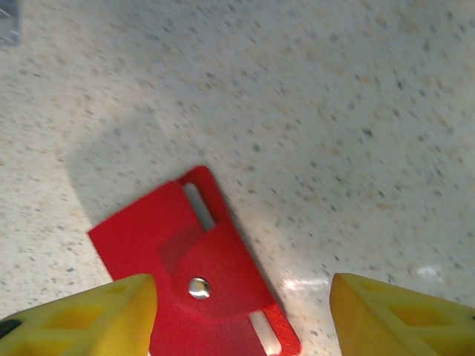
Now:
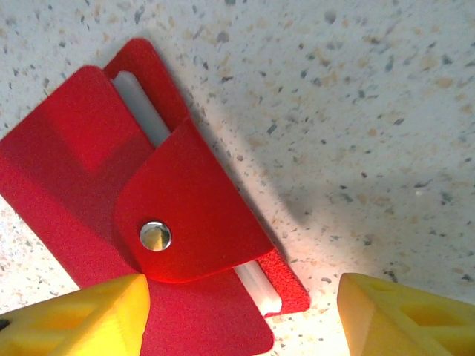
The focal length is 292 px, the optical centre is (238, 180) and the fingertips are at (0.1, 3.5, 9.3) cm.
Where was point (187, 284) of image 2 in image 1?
[217, 323]
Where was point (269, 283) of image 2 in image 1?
[273, 331]
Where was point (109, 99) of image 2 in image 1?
[181, 200]
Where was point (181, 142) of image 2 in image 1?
[221, 229]
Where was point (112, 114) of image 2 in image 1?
[180, 209]
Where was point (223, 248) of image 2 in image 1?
[242, 300]
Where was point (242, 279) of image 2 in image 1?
[253, 325]
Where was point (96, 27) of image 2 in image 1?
[176, 155]
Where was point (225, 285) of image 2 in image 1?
[242, 327]
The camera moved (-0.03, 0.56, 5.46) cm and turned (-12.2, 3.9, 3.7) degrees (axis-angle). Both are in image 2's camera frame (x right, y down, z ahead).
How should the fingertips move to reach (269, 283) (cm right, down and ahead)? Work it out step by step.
In image 1: (273, 331)
Lens distortion: small
With the camera's turn undone = (273, 331) rotated by (12.2, -3.9, -3.7) degrees = (258, 257)
Disparity in y = 257 - 283 = -26 px
Pixels from centre = 257 - 180 = 77 px
Depth = (focal length * move down - pixels from centre * move ahead) / disparity = (292 * 0.56 - 77 * 5.46) / (-26) = (163.52 - 420.42) / (-26) = -256.9 / (-26) = 9.9 cm
Right of the camera = (x - centre x) * depth / focal length = (269 - 238) * 9.9 / 292 = 1.1 cm
Down from the camera = (y - centre y) * depth / focal length = (283 - 180) * 9.9 / 292 = 3.5 cm
From the fingertips = (right, down, depth) - fingertips = (1.1, 3.5, 9.9) - (0.1, 3.5, 9.3) = (1.0, 0.0, 0.6) cm
Between the fingers? yes
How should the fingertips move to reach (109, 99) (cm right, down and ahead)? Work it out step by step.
In image 1: (181, 200)
Lens distortion: small
With the camera's turn undone = (181, 200) rotated by (12.2, -3.9, -3.7) degrees = (159, 142)
Disparity in x = 159 - 109 = 50 px
Pixels from centre = 159 - 238 = -79 px
Depth = (focal length * move right - pixels from centre * move ahead) / disparity = (292 * (-0.03) - (-79) * 5.46) / 50 = (-8.76 - (-431.34)) / 50 = 422.58 / 50 = 8.5 cm
Right of the camera = (x - centre x) * depth / focal length = (109 - 238) * 8.5 / 292 = -3.8 cm
Down from the camera = (y - centre y) * depth / focal length = (99 - 180) * 8.5 / 292 = -2.4 cm
From the fingertips = (right, down, depth) - fingertips = (-3.8, -2.4, 8.5) - (0.1, 3.5, 9.3) = (-3.9, -5.9, -0.8) cm
Between the fingers? no
